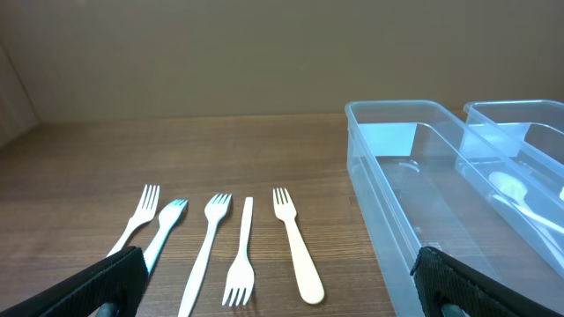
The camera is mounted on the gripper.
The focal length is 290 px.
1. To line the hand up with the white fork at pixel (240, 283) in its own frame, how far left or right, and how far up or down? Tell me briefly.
You'd move 41 millimeters left and 156 millimeters down.
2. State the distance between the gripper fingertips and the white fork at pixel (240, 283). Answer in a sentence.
The distance separating the white fork at pixel (240, 283) from the fingertips is 203 millimeters.
